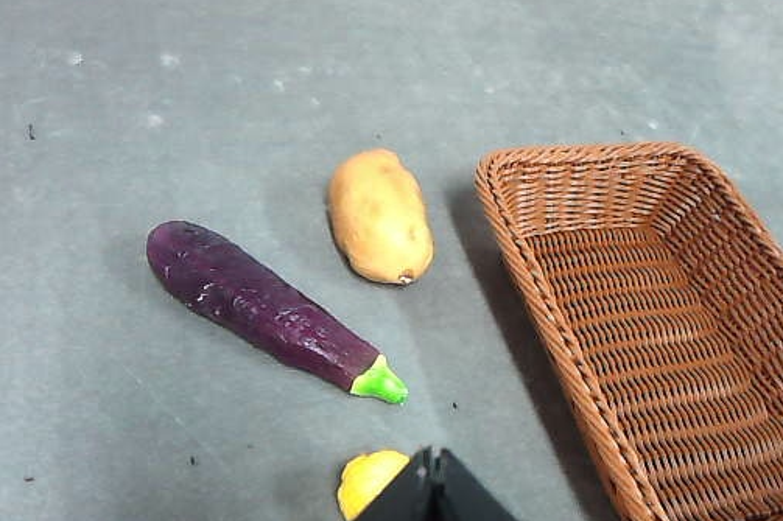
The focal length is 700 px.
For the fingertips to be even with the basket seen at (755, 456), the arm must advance 261 millimeters.
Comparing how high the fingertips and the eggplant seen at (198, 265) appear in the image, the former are lower.
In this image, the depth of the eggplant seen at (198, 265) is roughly 390 millimeters.
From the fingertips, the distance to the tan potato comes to 306 millimeters.
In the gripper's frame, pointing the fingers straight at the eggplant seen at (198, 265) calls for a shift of 130 millimeters left and 32 millimeters down.
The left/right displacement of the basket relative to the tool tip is 195 millimeters right.
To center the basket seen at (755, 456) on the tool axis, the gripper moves 195 millimeters right and 151 millimeters down.
